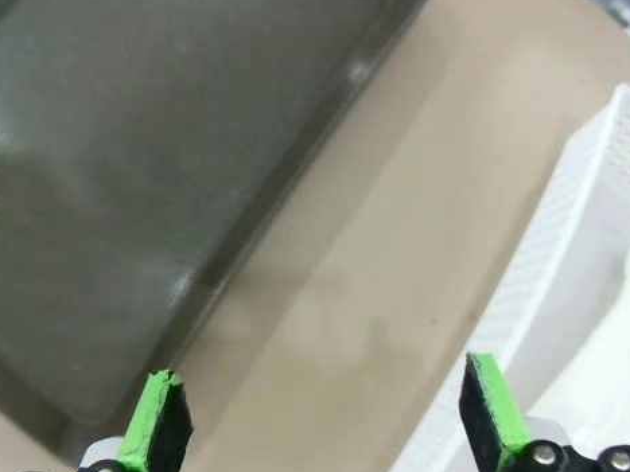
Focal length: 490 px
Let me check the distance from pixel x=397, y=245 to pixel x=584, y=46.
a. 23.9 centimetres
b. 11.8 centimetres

a. 23.9 centimetres

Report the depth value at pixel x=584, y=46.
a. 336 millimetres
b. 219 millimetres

a. 336 millimetres

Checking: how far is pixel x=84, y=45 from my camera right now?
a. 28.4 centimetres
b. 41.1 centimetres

a. 28.4 centimetres

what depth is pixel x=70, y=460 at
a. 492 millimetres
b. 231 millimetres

b. 231 millimetres

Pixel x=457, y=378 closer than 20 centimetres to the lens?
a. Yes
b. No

b. No

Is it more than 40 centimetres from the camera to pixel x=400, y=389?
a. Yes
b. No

b. No

